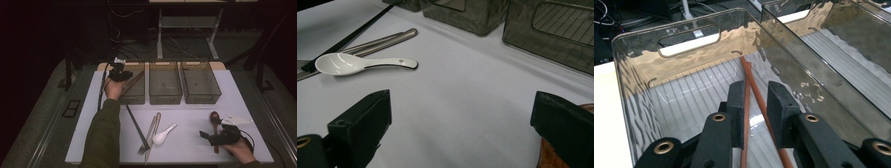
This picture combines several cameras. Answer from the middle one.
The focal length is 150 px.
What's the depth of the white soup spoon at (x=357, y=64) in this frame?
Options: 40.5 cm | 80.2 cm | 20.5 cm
20.5 cm
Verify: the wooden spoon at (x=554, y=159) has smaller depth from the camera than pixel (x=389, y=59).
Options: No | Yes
Yes
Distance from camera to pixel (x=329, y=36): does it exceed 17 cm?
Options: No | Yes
Yes
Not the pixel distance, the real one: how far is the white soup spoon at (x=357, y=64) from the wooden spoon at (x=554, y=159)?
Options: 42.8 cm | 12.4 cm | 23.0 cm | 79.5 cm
23.0 cm
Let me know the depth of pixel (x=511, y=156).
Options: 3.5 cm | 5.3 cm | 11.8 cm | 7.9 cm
11.8 cm
